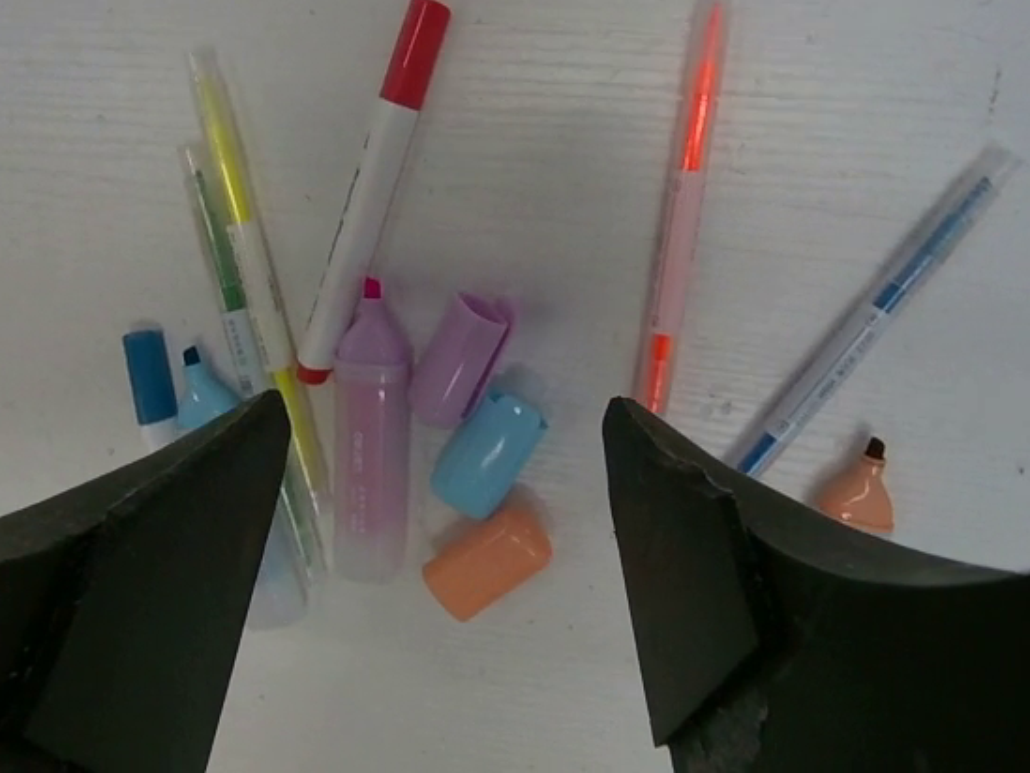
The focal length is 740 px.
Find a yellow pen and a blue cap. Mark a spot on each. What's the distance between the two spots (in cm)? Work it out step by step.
Yellow pen: pixel (306, 473), depth ~ 25.0 cm
Blue cap: pixel (156, 406), depth ~ 24.8 cm
Offset in the image plane ~ 5.6 cm
Depth offset = 25.0 - 24.8 = 0.2 cm
Distance = sqrt(offset in the image plane**2 + depth offset**2) = sqrt(5.6**2 + 0.2**2) = 5.6 cm
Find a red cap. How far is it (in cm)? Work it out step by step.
Position in the image: (419, 45)
Opposite edges: (399, 104), (433, 1)
Size in pixels = sqrt((433 - 399)**2 + (104 - 1)**2) = 108 px
Real size ~ 3.0 cm
Distance from the camera = focal length * real size / size in pixels = 740 * 3.0 / 108 = 20.6 cm
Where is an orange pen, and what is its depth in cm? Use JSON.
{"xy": [702, 79], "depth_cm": 20.6}
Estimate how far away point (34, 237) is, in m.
0.247
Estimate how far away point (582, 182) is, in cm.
22.0
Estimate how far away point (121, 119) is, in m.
0.233
